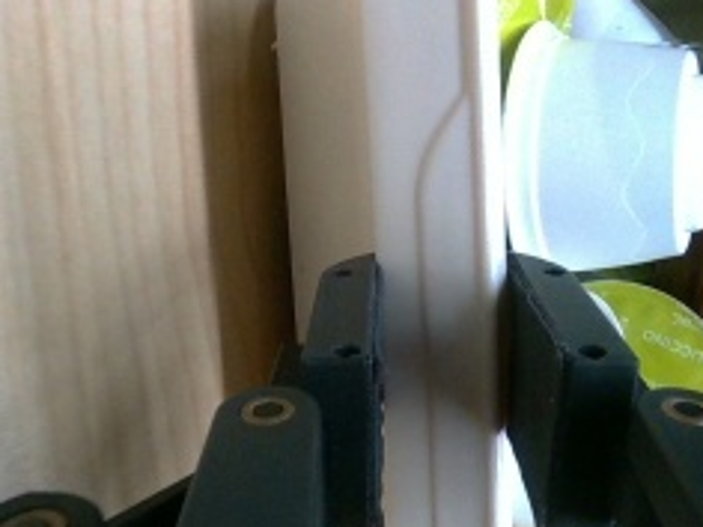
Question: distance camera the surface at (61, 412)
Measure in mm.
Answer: About 102 mm

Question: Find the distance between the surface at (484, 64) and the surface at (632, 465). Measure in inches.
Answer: About 2.0 in

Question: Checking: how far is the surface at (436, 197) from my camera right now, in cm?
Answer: About 8.8 cm

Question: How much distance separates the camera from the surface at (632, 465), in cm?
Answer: About 6.7 cm

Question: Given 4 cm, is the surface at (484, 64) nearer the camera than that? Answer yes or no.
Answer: No

